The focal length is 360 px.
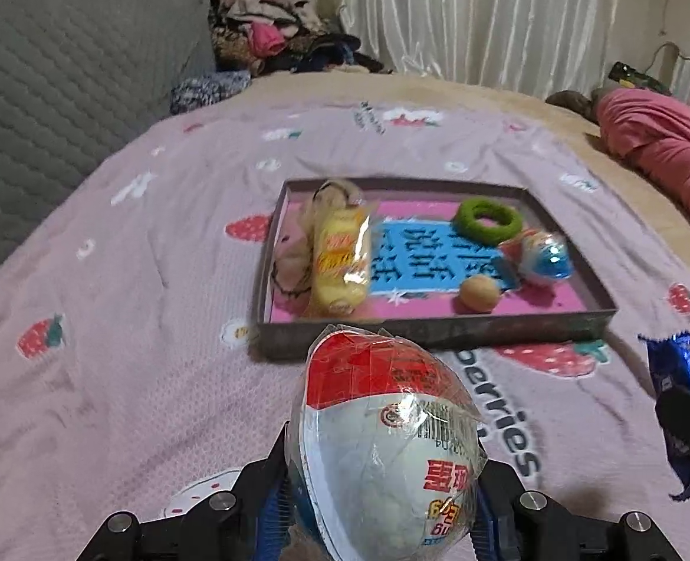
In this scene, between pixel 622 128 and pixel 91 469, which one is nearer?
pixel 91 469

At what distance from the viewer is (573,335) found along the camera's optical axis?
0.877ft

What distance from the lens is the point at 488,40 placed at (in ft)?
6.74

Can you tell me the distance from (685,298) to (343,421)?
0.48 meters

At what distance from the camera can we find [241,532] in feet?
0.20

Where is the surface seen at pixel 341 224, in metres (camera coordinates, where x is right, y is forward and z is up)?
(-0.003, 0.270, 0.042)

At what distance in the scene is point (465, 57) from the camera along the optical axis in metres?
2.13

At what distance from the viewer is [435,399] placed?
78 millimetres

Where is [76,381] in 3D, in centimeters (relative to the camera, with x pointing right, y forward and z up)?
(-22.0, 22.7, -7.0)

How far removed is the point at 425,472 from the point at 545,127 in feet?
3.58

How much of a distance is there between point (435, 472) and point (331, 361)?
37 millimetres

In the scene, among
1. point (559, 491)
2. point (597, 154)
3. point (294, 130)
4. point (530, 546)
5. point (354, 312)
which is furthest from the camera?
point (597, 154)

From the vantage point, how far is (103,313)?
286 millimetres

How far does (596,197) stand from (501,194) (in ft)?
0.74

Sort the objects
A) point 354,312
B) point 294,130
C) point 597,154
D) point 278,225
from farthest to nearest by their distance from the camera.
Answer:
point 597,154 > point 294,130 > point 278,225 > point 354,312

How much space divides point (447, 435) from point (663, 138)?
1.00 meters

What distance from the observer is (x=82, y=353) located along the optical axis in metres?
0.25

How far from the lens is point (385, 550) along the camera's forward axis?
0.197 feet

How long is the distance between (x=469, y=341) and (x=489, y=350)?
1.8 cm

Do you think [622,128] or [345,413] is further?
[622,128]

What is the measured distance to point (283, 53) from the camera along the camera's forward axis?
1490 mm

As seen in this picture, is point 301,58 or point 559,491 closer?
point 559,491

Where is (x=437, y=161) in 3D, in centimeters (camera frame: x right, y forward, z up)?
(13.5, 52.3, 18.4)
